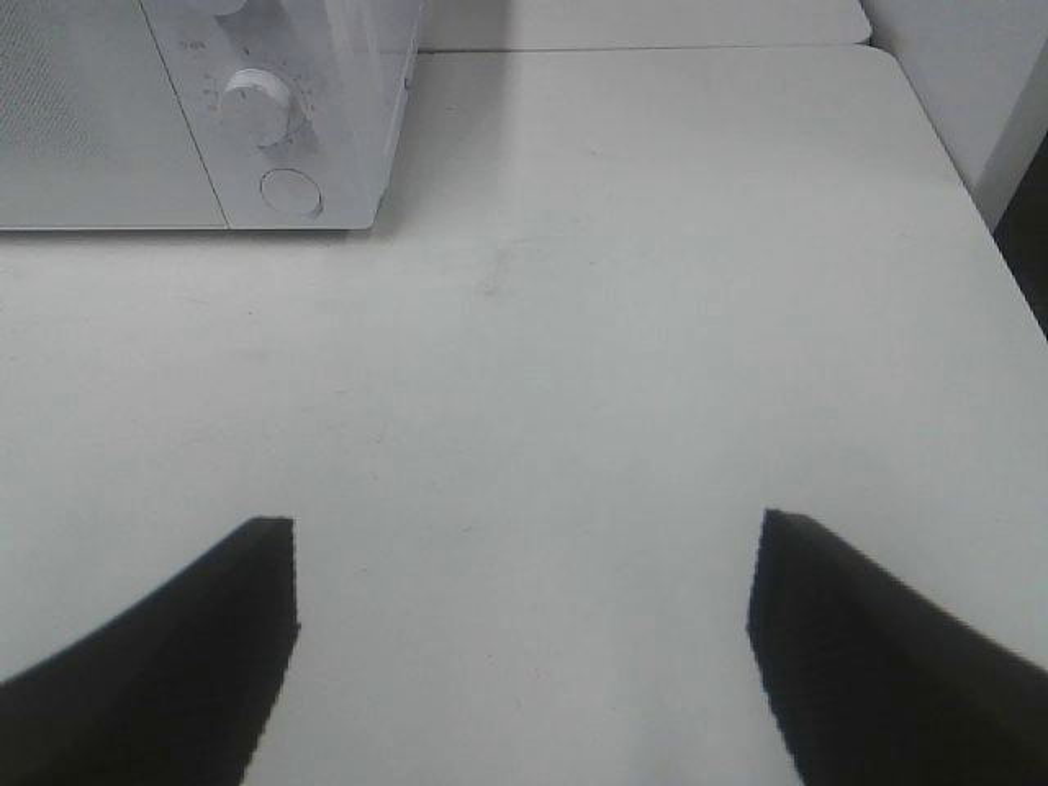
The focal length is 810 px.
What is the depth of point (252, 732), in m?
0.103
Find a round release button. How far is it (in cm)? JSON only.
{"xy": [289, 192], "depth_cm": 50.1}
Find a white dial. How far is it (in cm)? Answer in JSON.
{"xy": [259, 110], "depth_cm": 43.9}
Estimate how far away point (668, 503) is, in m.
0.408
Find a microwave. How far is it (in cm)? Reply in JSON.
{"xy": [154, 113], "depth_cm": 46.4}
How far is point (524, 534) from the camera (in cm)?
39.8
